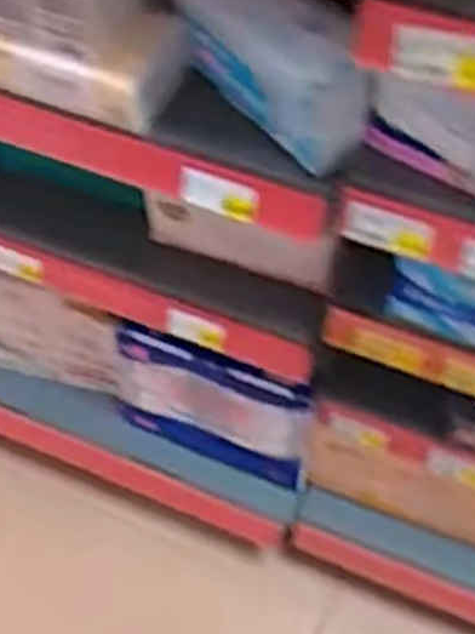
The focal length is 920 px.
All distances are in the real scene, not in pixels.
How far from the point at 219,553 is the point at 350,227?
84.2 centimetres

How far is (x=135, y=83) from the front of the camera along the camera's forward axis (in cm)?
67.8

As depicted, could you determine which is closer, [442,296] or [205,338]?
[442,296]

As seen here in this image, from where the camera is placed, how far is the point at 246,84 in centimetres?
67.4

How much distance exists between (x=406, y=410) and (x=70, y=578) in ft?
2.482

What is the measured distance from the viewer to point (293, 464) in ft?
3.900

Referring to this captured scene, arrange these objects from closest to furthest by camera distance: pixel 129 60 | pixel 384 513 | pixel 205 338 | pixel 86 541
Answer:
pixel 129 60 → pixel 205 338 → pixel 384 513 → pixel 86 541

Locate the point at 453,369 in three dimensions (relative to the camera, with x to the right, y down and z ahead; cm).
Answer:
(19.0, 4.5, 81.1)

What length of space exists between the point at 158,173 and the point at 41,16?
5.88 inches

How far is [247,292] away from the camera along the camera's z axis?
96.2cm

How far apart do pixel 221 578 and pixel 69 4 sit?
0.977m

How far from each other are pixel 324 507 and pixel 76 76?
721 millimetres

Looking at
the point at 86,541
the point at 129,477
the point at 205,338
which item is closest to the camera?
the point at 205,338

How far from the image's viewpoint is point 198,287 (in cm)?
97.7

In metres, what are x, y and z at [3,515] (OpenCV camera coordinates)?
(-0.397, 0.336, 1.563)

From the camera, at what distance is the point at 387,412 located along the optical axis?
100.2cm

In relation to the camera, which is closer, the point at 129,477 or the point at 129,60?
the point at 129,60

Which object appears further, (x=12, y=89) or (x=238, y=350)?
(x=238, y=350)

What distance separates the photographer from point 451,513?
1.141 m

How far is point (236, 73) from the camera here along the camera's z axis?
26.25 inches

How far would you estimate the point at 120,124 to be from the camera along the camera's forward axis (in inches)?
28.30

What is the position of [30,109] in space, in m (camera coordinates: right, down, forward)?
(-0.169, -0.170, 0.744)

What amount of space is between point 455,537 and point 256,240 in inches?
19.11
